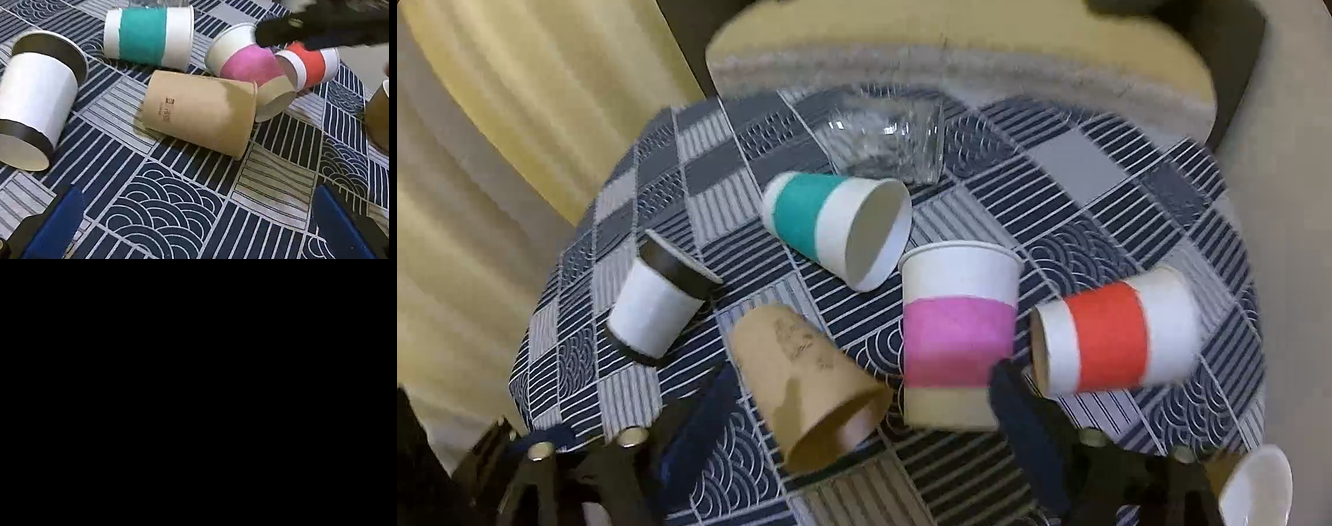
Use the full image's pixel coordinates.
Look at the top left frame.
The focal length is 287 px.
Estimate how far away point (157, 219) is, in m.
0.196
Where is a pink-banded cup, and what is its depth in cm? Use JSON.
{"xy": [245, 64], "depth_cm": 28.4}
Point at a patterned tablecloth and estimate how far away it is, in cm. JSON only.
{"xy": [179, 214], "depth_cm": 20.4}
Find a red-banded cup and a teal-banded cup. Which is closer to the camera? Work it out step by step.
Red-banded cup: at (310, 66), depth: about 33.1 cm
Teal-banded cup: at (147, 36), depth: about 27.7 cm
Depths: 27.7 < 33.1
Answer: teal-banded cup
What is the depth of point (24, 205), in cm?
16.8
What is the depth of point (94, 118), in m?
0.245
